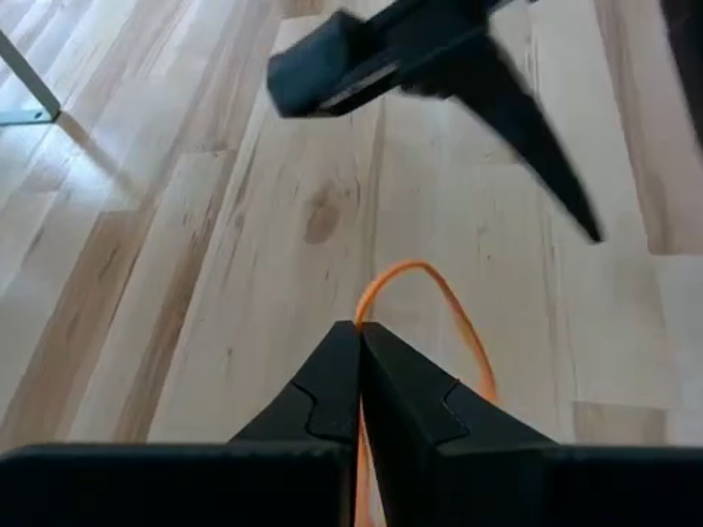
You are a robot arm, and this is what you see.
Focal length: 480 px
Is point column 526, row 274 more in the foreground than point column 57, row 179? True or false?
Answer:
True
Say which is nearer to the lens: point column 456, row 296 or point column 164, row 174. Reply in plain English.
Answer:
That would be point column 456, row 296.
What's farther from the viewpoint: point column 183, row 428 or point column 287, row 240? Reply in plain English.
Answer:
Point column 287, row 240 is farther.
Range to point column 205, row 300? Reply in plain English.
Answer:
It's about 249 millimetres away.
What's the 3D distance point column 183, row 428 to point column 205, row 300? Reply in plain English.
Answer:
It's about 67 millimetres.
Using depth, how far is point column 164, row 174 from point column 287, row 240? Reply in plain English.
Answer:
I'd say 111 millimetres.
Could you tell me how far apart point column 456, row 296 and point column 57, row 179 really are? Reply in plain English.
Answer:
About 289 millimetres, straight-line.
